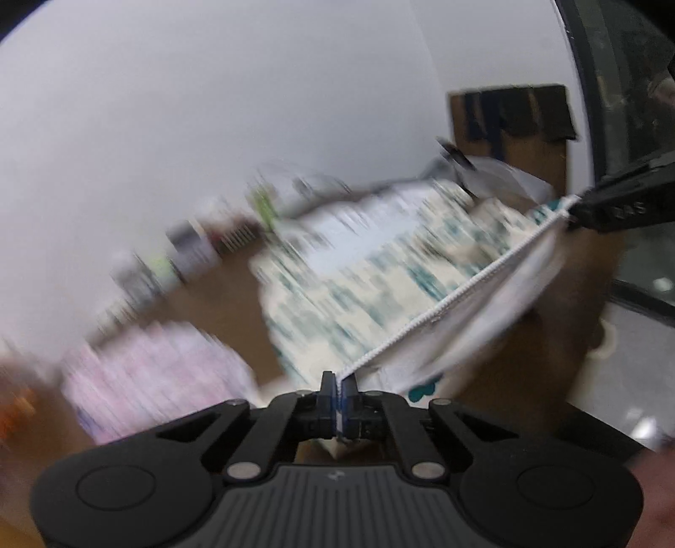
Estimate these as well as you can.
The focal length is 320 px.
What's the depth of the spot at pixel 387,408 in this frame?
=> About 9.4 cm
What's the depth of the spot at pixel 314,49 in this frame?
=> About 70.6 cm
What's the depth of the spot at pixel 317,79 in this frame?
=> About 74.8 cm
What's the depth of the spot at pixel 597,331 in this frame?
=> About 19.1 cm
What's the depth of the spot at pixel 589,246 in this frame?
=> About 27.6 cm
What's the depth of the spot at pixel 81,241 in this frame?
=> About 55.4 cm
